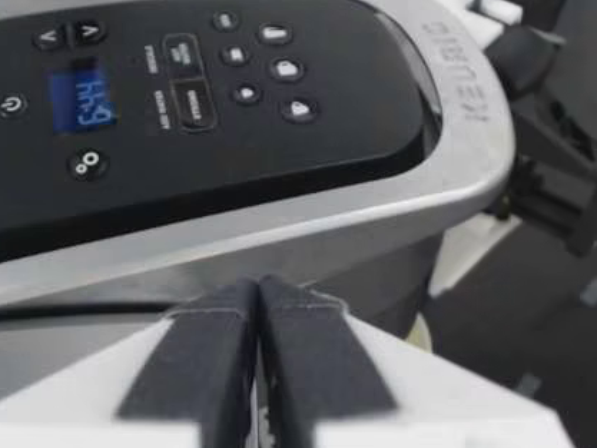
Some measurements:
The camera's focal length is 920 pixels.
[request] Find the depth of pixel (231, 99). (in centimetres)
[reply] Approx. 25.3 cm.
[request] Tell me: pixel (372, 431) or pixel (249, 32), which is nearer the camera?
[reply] Pixel (372, 431).
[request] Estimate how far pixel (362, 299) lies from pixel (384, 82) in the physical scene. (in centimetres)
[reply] Approx. 6.4 cm.
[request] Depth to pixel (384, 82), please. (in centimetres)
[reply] Approx. 26.3 cm.
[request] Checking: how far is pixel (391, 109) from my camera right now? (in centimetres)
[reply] Approx. 25.7 cm.
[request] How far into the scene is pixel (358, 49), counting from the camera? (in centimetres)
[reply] Approx. 27.1 cm.
